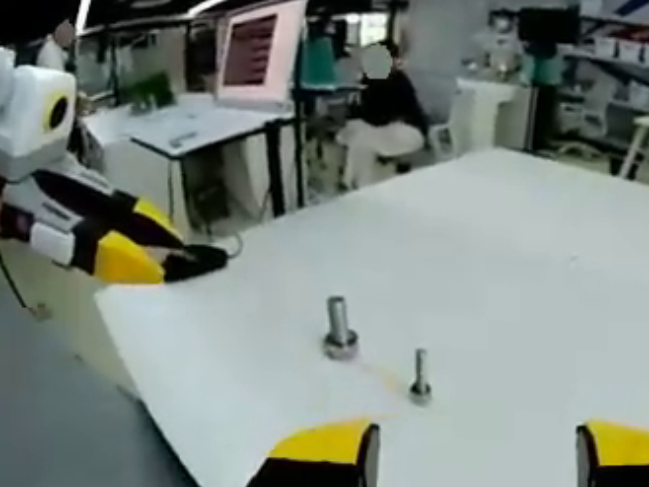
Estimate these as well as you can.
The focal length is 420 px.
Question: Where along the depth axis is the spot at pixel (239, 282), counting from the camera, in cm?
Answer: About 59.1 centimeters

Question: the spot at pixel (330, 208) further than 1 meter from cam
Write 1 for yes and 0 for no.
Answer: 0

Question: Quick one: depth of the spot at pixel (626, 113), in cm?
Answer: About 358.8 centimeters

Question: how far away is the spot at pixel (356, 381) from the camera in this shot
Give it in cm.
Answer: About 39.5 centimeters

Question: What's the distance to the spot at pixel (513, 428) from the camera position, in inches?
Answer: About 12.2 inches

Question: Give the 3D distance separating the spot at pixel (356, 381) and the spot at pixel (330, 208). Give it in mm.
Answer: About 468 millimeters

